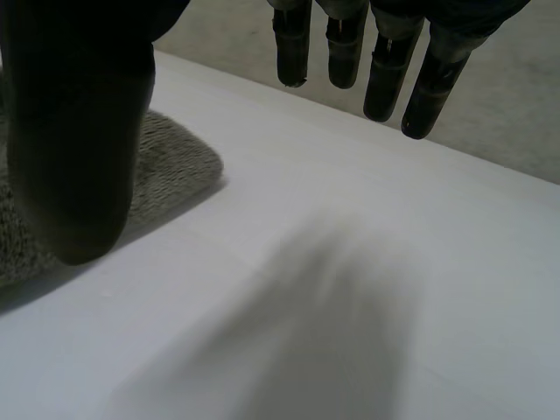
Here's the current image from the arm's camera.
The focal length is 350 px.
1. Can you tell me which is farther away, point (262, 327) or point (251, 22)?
point (251, 22)
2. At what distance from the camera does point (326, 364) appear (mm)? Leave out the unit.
230
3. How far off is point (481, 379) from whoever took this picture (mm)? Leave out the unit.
242
